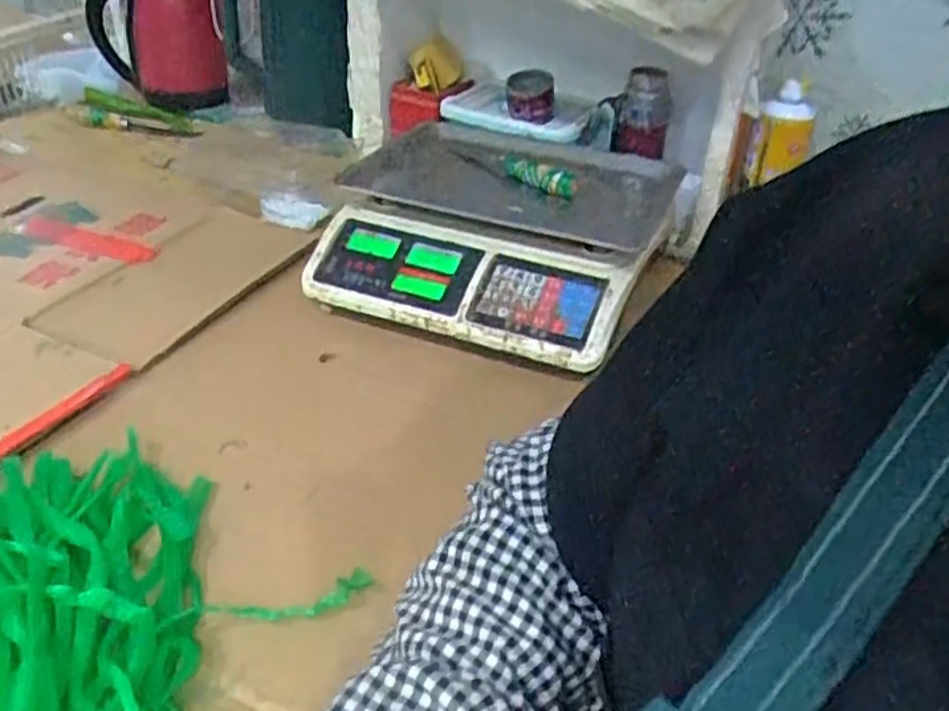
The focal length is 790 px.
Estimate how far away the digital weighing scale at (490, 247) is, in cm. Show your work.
Opposite edges: (337, 177), (649, 262)
Physical size ~ 36.3 cm
Size in the image = sqrt((649 - 337)**2 + (262 - 177)**2) = 323 px
Depth = focal length * physical size / size in the image = 790 * 36.3 / 323 = 88.8 cm
